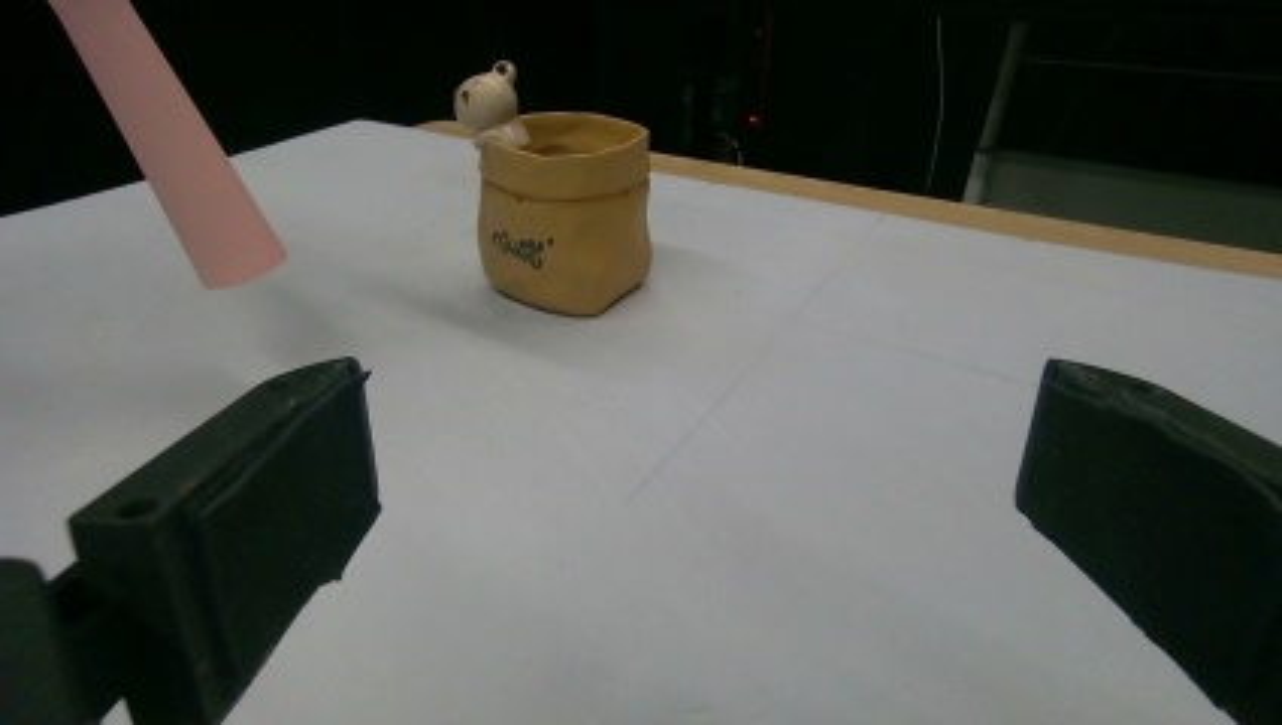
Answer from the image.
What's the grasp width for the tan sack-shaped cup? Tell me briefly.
About 7.8 cm.
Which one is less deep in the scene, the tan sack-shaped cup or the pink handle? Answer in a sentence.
That's the pink handle.
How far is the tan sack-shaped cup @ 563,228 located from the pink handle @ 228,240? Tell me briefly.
Roughly 12.6 cm.
